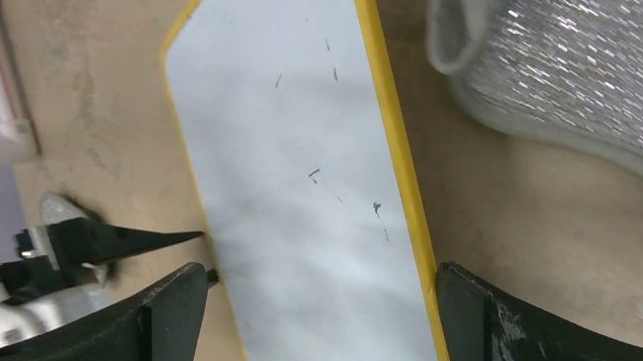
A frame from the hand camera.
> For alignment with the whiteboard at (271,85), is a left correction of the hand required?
yes
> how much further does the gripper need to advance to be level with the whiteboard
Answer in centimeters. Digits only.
10.4
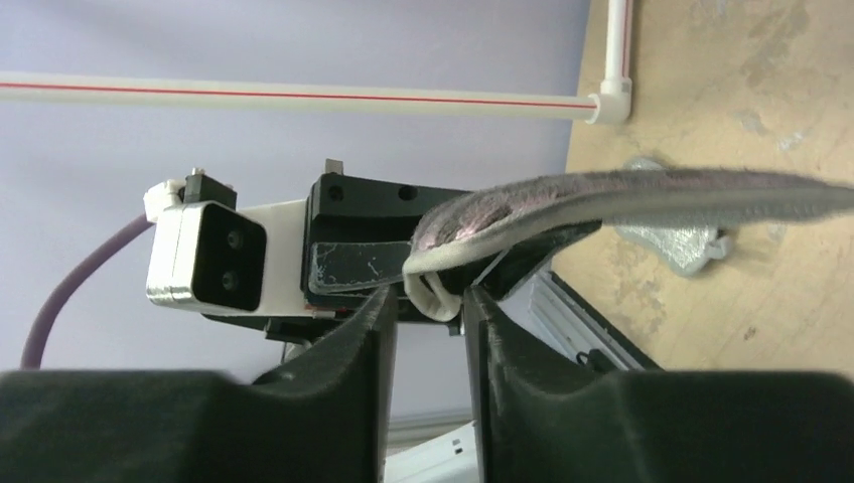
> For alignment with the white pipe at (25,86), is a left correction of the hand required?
yes
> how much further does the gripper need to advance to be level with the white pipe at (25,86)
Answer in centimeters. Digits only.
24.0
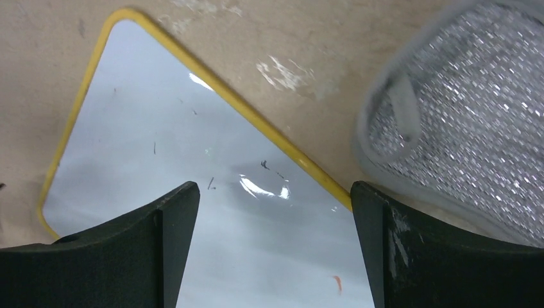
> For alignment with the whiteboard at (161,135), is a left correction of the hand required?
yes
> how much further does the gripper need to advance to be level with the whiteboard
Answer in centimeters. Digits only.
5.2
